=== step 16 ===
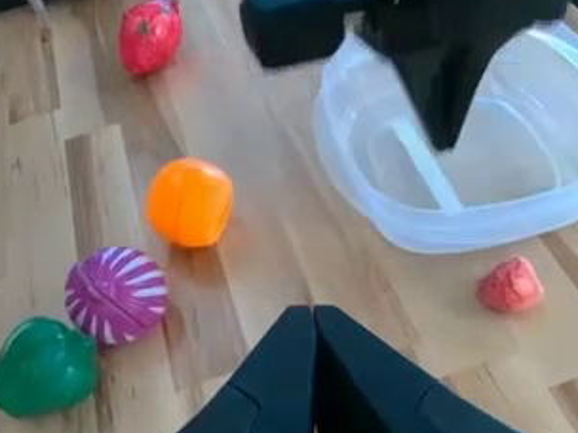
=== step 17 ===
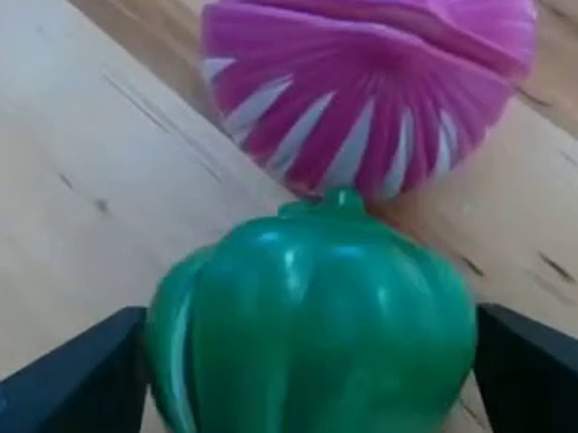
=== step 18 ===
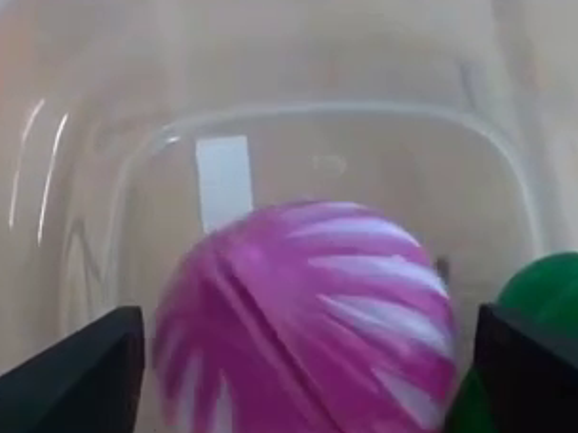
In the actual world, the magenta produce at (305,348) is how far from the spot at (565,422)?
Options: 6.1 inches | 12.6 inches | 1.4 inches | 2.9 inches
1.4 inches

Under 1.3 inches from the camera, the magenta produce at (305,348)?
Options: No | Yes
No

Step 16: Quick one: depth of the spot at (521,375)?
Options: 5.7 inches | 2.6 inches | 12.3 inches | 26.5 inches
12.3 inches

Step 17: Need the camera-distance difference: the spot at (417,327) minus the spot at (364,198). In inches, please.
-0.8 inches

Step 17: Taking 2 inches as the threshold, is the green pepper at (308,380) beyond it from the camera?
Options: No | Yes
Yes

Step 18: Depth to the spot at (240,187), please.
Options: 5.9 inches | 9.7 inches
5.9 inches

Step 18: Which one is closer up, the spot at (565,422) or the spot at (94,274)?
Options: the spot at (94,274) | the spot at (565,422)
the spot at (565,422)

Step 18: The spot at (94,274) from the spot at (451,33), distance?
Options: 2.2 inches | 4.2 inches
4.2 inches

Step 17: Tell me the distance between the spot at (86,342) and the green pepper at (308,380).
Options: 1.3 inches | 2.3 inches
1.3 inches

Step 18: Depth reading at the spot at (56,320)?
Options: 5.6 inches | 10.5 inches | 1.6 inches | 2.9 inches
5.6 inches

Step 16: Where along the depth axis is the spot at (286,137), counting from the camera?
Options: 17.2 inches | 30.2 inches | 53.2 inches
17.2 inches

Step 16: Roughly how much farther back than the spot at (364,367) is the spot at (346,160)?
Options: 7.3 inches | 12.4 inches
12.4 inches

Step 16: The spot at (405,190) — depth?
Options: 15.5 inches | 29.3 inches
15.5 inches

